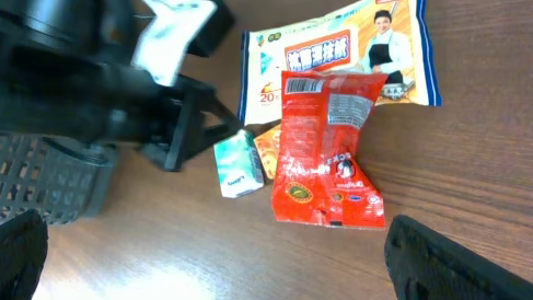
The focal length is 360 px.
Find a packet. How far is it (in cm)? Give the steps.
Location: (325, 195)
Opposite edges: (328, 226), (332, 75)
Apparent size = sqrt((332 - 328)^2 + (226 - 75)^2) = 151 px
True size: about 15.1 cm
Depth = focal length * true size / apparent size = 360 * 15.1 / 151 = 36.0 cm
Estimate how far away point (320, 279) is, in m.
0.36
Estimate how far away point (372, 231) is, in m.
0.34
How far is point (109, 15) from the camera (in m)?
0.20
